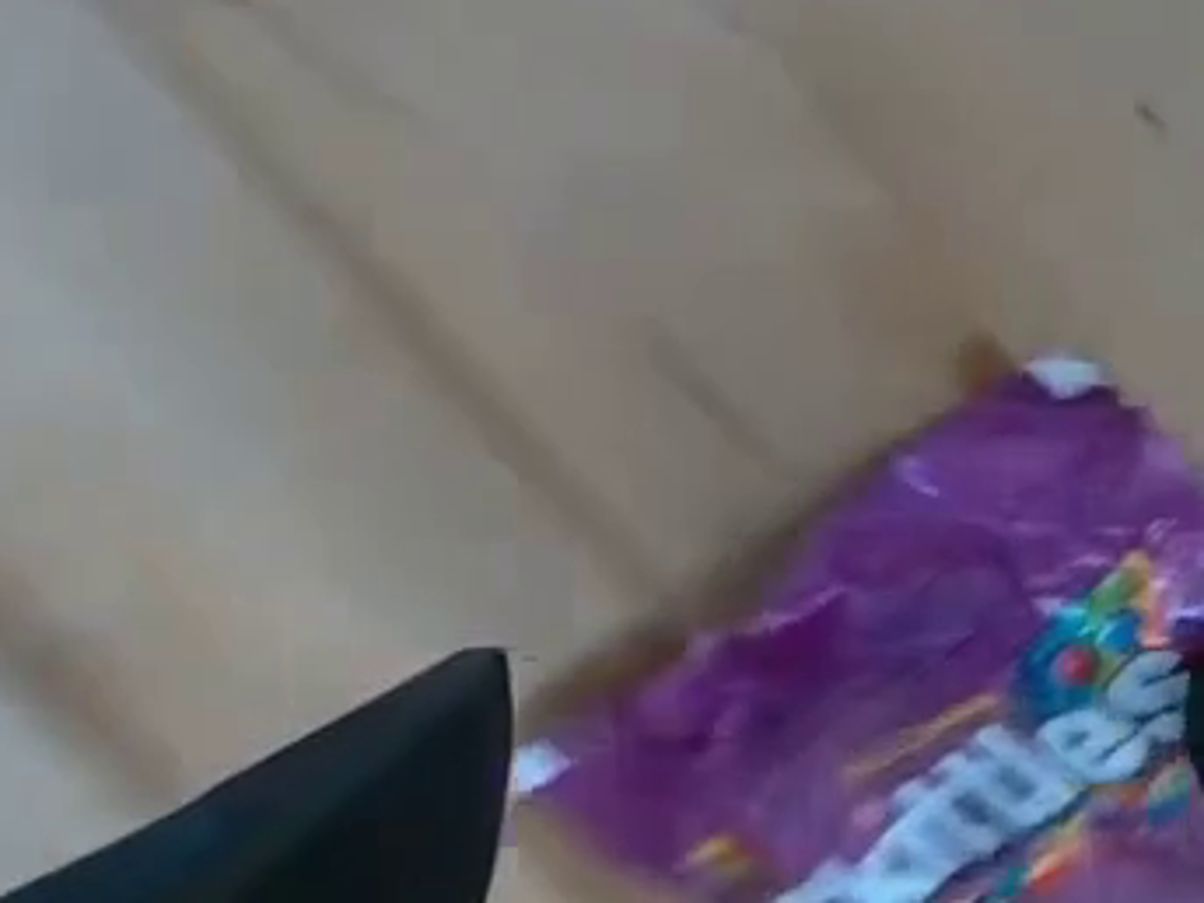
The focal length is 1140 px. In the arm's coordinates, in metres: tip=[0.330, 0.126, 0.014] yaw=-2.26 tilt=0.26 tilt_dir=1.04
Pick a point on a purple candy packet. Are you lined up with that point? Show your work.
Purple candy packet: pixel (894, 775)
Spot straight below the gripper: (909, 604)
Gap right in the image ≈ -0.001 m
Gap up in the image ≈ -0.021 m
Image right, in the arm's axes = (cos(yaw), sin(yaw)) = (cos(-2.26), sin(-2.26)) = (-0.636, -0.772)
Image up, in the arm's axes = (-sin(yaw), cos(yaw)) = (0.772, -0.636)
Move = gap right × image right + gap up × image up = -0.001 × (-0.636, -0.772) + (-0.021) × (0.772, -0.636) = (-0.016, 0.014) m
Target = tip + move = (0.330, 0.126) + (-0.016, 0.014) = (0.314, 0.140) m
Distance to move = √((-0.016)² + 0.014²) = 0.021 m
Lined up (within 0.02 m)? 0.021 ≥ 0.02, so no
